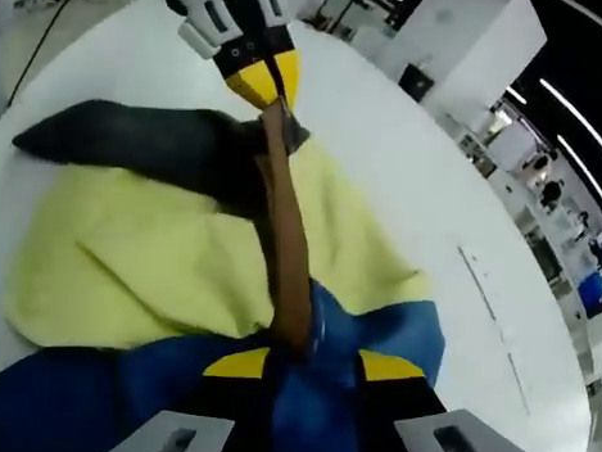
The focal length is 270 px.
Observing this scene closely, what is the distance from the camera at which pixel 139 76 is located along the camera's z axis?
0.254 m

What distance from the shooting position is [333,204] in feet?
0.606

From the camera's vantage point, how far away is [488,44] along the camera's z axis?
1.774 metres

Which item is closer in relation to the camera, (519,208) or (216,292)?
(216,292)

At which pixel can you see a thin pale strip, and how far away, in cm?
[493, 303], 30.8 cm

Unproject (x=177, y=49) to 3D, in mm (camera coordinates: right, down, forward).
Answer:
(-206, -291, 346)

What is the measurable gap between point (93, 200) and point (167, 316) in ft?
0.335

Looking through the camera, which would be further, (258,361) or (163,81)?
(163,81)

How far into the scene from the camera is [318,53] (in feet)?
2.532

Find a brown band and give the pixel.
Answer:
(285, 245)

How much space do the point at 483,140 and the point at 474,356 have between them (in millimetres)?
2512

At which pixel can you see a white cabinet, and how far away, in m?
[487,40], 1.740 m

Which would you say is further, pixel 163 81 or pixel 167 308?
pixel 163 81

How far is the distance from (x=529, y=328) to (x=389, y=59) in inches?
84.01

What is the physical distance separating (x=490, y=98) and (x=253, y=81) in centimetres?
346.6

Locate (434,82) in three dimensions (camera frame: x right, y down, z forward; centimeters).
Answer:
(131.4, -145.0, 221.4)

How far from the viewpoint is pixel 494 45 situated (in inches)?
70.28

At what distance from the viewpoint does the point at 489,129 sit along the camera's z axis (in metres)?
2.037

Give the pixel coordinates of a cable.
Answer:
[41,41]

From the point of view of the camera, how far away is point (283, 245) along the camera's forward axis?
5.83 inches

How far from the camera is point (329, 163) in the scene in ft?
0.636
